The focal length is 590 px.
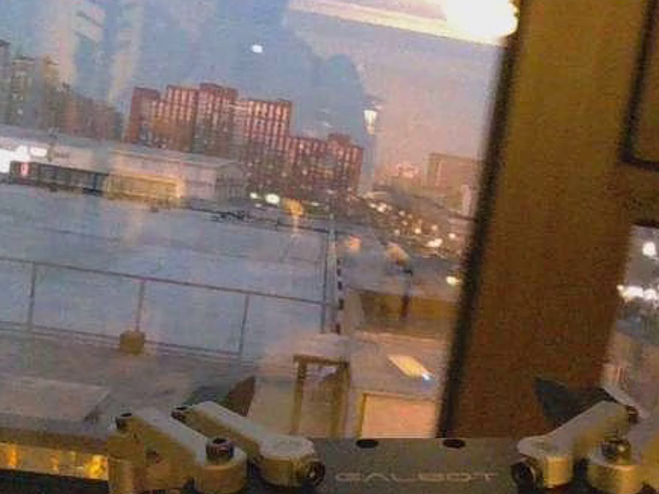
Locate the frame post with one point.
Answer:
[571, 156]

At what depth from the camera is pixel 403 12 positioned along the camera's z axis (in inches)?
23.13

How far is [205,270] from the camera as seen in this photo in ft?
2.014

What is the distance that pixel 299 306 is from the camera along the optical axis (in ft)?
2.033

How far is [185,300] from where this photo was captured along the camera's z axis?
2.024ft

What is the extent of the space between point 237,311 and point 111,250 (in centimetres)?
13.8

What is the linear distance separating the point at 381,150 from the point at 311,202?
8.9 centimetres

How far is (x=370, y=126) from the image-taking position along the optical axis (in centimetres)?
60.3

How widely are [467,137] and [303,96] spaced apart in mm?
174

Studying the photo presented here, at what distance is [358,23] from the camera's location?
1.926ft

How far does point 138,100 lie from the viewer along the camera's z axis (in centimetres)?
58.2

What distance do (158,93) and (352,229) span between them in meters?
0.231

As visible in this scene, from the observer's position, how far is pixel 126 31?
570 mm

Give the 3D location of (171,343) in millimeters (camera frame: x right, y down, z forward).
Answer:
(-161, 99, 622)

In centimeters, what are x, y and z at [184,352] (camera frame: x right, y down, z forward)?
(-14.9, 10.9, 62.3)
